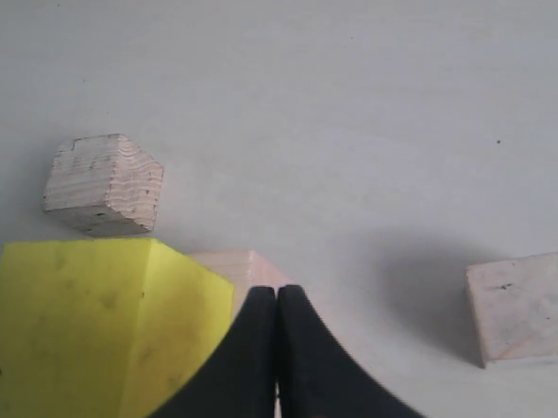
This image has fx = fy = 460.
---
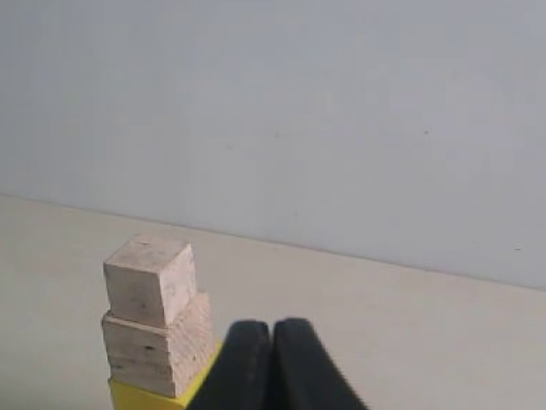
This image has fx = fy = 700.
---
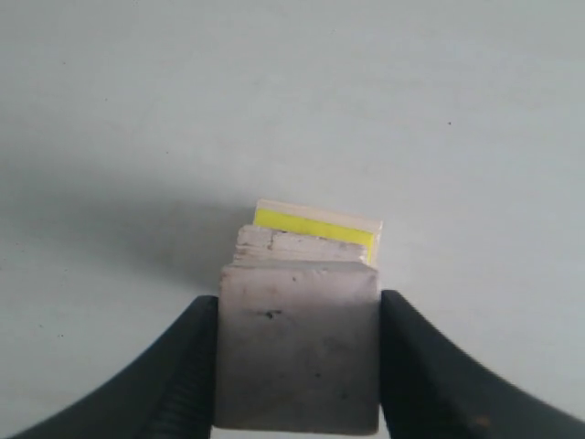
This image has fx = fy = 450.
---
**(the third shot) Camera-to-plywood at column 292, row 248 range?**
6.7 inches.

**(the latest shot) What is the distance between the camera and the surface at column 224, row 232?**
14.5 inches.

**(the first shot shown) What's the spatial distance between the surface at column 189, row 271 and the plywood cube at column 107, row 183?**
5.7 inches.

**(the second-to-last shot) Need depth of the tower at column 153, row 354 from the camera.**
16.8 inches.

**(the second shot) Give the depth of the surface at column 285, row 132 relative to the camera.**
31.0 inches.

